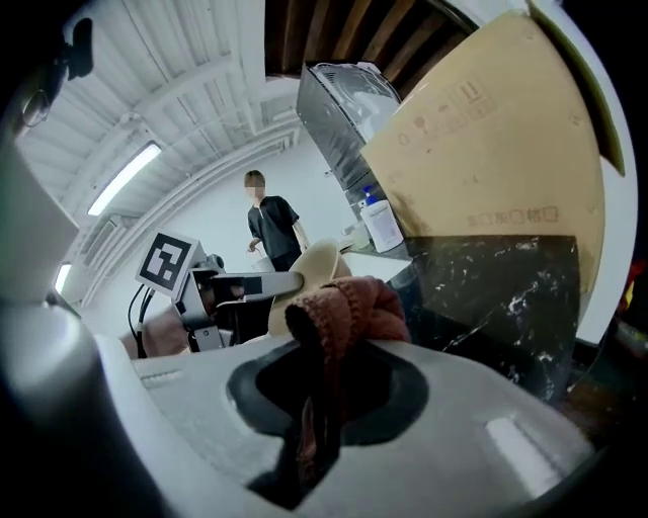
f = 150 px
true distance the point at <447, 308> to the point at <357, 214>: 111.0 centimetres
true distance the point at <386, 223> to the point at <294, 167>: 254.1 centimetres
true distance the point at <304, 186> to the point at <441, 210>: 248.4 centimetres
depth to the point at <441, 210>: 32.7 centimetres
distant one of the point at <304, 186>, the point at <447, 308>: the point at <304, 186>
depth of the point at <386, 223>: 43.0 centimetres
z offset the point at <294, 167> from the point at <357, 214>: 120.8 centimetres
